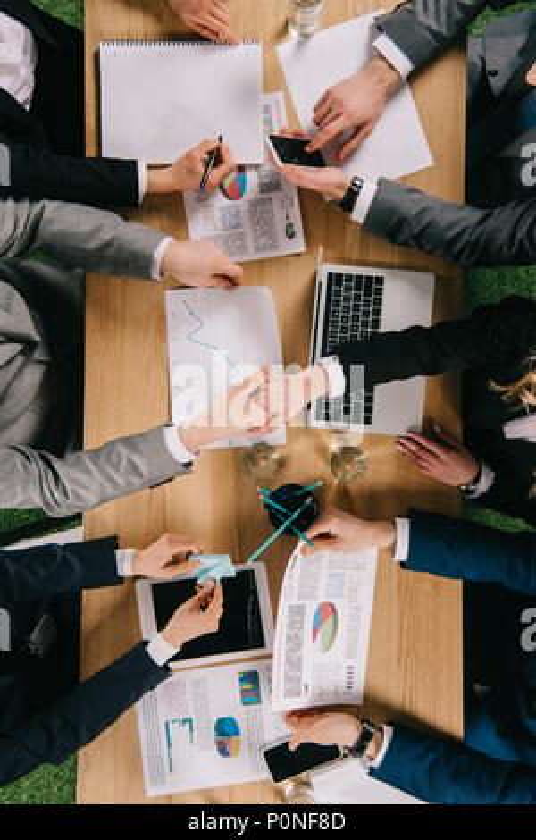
Q: Calculate the distance from the spiral notebook at x=181, y=99 to the silver laptop at x=358, y=322. Give it in feet.
A: 1.7ft
Q: I want to know how far the black smartphone at x=299, y=758 is from the camera. Give it in feet.
A: 4.1ft
Q: If I'm looking through this camera, how far away is point x=402, y=574 in feet?
A: 4.0ft
Q: I'm wondering how far the black smartphone at x=299, y=758 is from point x=13, y=45. Give it in feet.
A: 4.8ft
Q: Tell me the distance from the viewpoint to the spiral notebook. Give it in feet.
A: 4.0ft
